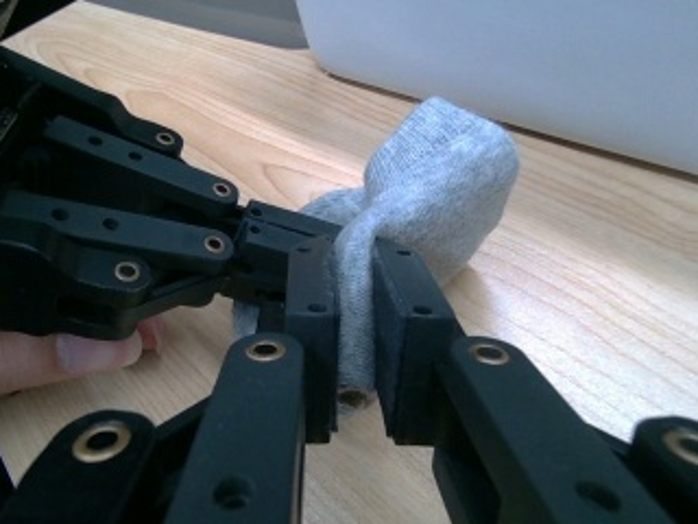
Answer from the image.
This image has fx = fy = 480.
How far is the point at x=491, y=328 from where the picture was taken? Answer: approx. 14.3 centimeters
Let me check the distance from the point at x=583, y=197 to the small grey knitted sock near x=428, y=184. Answer: approx. 9.6 centimeters
What's the camera's distance to the small grey knitted sock near x=428, y=184? Answer: approx. 9.7 centimeters
Depth to the point at x=332, y=143, please. Answer: approx. 20.9 centimeters
please estimate depth for the point at x=123, y=374 Answer: approx. 15.2 centimeters
Is the point at x=583, y=197 nearer than 30 centimeters to the camera or not? Answer yes or no. Answer: yes
Is it the case that the point at x=310, y=86 is closer to the camera than the point at x=286, y=206? Answer yes or no. Answer: no
Does the point at x=555, y=158 sit beyond the 40 centimeters mark from the camera? Answer yes or no. Answer: no
